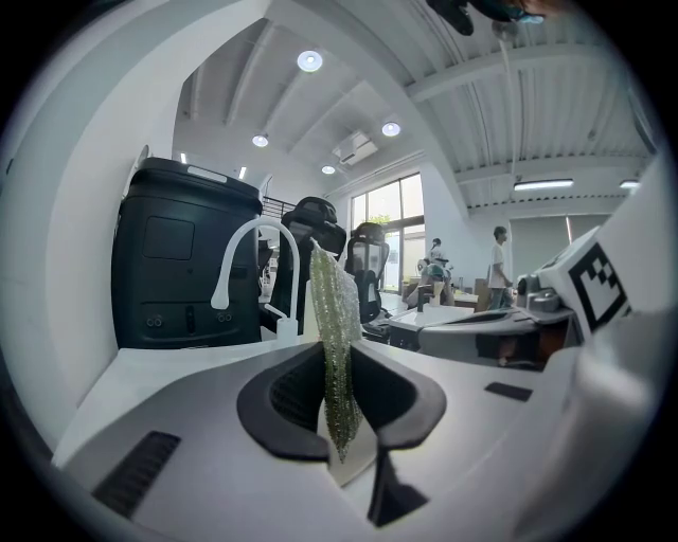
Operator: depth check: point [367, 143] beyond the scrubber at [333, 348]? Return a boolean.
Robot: true
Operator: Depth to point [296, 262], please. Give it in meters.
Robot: 0.41 m
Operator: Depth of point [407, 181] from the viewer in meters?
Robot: 5.06 m
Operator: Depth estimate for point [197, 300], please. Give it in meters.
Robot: 0.40 m
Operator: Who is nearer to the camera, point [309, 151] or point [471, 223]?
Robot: point [471, 223]
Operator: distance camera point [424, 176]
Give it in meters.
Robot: 4.47 m
